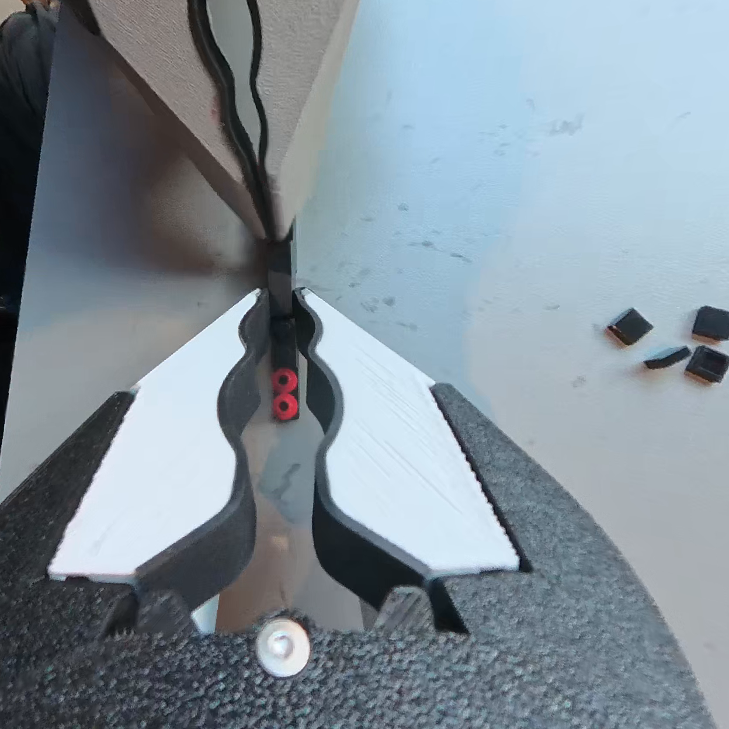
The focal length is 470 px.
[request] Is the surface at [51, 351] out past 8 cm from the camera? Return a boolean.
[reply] true
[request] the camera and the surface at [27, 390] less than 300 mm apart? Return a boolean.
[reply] true
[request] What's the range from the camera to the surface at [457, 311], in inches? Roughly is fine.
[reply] Maybe 6 in.
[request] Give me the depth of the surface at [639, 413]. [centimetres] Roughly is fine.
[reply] The camera is 15 cm from the surface at [639, 413].
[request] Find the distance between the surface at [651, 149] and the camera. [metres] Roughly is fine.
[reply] Roughly 0.16 m.
